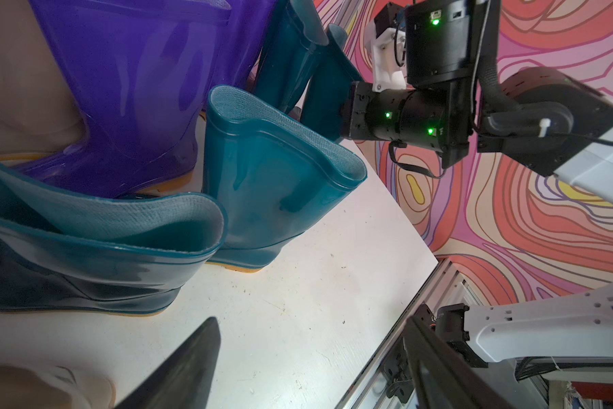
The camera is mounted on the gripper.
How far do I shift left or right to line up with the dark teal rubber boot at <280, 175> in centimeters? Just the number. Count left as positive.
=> 3.2
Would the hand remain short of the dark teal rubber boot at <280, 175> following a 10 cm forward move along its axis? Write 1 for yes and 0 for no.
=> 1
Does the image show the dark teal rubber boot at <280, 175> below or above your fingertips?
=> above
